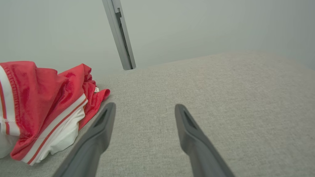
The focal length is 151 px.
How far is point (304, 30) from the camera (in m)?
0.58
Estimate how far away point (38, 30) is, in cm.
63.1
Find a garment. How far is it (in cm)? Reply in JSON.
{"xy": [33, 107], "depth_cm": 18.5}
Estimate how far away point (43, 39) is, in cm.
64.9
